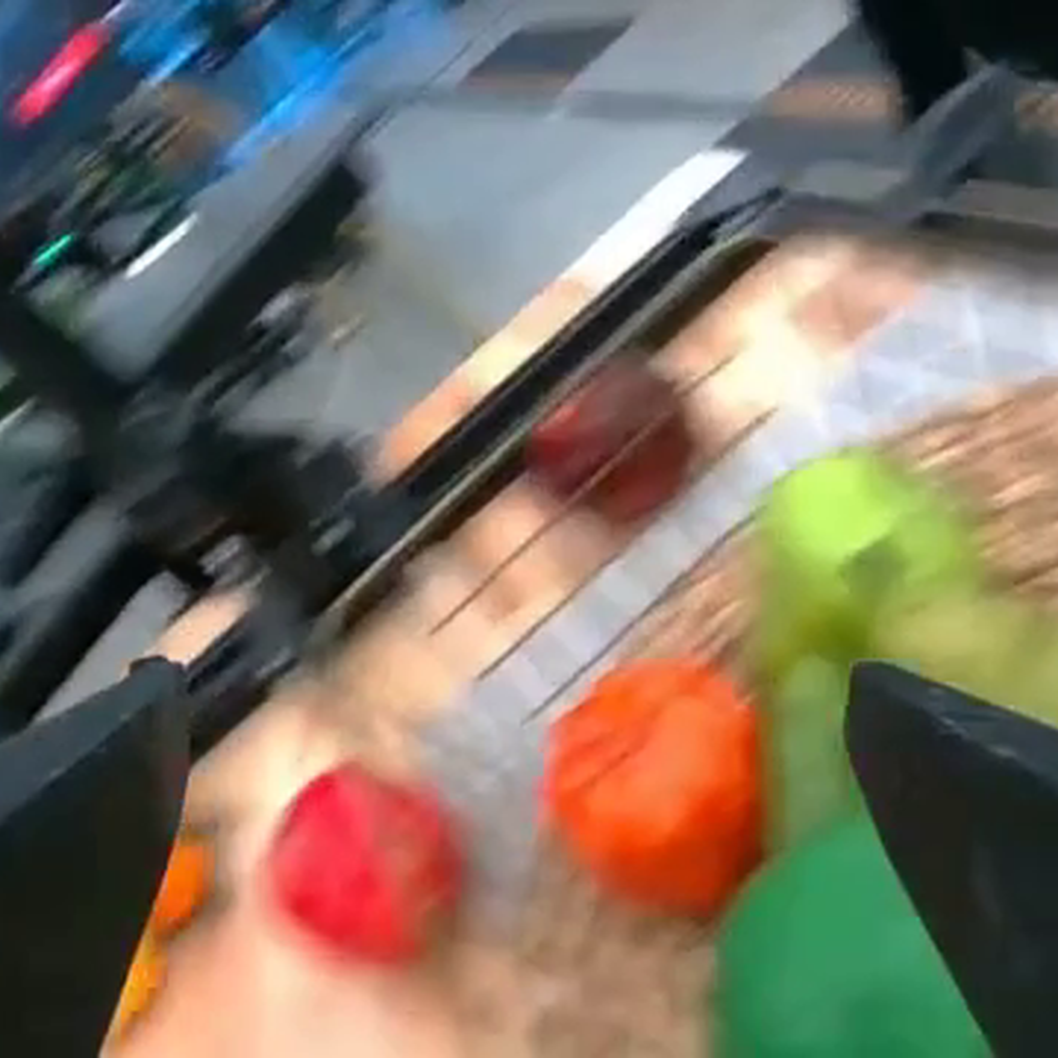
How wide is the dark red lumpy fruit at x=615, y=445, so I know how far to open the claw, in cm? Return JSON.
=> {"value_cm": 7.3}
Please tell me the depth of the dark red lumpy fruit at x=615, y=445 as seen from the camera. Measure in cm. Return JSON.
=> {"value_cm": 45.2}
